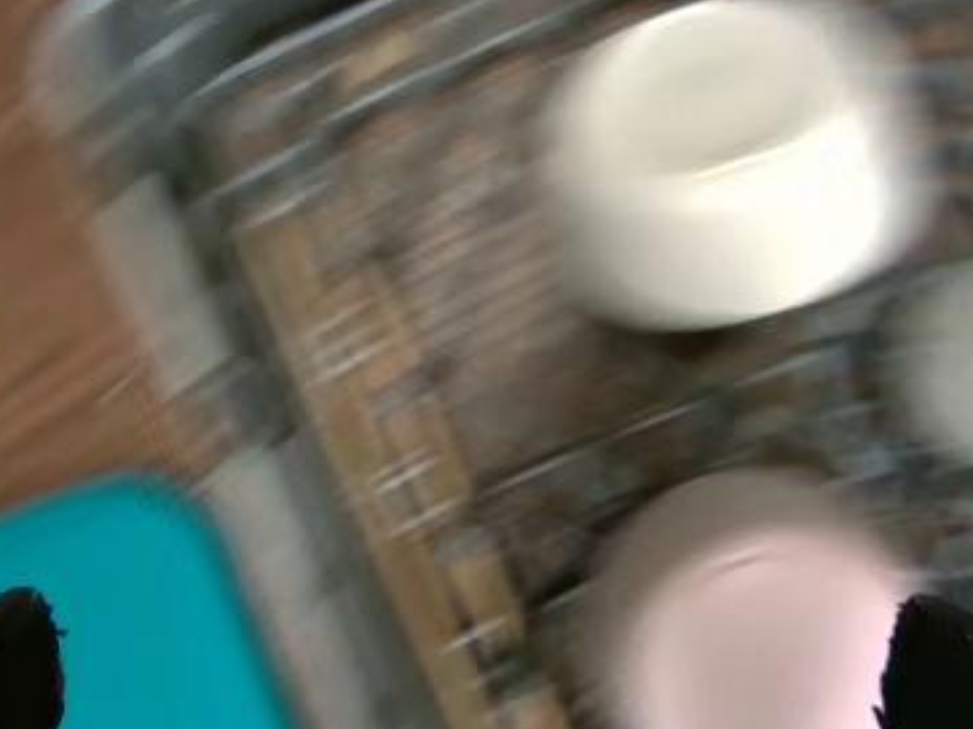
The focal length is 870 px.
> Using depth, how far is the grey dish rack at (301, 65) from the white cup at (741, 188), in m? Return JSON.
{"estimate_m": 0.205}
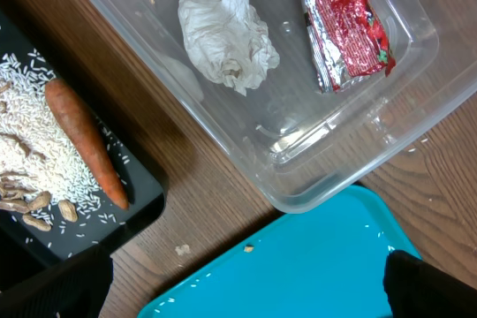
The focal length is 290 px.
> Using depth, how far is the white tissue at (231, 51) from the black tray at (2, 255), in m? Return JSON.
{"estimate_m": 0.293}
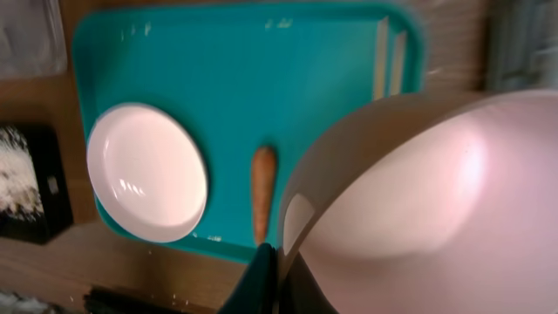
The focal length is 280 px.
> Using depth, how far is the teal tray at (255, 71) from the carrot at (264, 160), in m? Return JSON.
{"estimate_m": 0.099}
